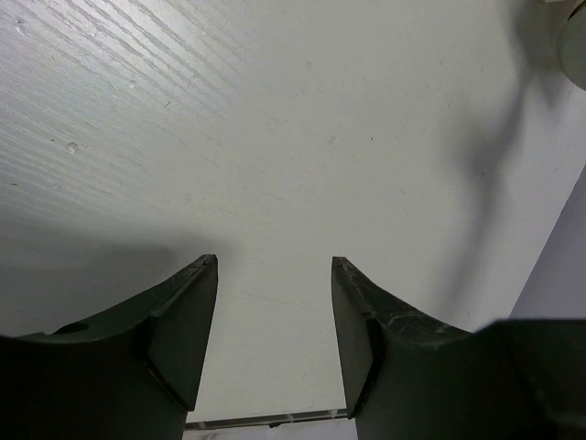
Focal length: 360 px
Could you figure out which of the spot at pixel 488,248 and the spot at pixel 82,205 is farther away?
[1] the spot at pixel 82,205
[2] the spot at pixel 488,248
[2] the spot at pixel 488,248

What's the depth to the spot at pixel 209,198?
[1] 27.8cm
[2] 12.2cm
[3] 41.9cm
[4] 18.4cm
[4] 18.4cm

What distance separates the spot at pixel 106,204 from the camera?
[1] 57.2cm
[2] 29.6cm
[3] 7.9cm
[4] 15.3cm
[4] 15.3cm

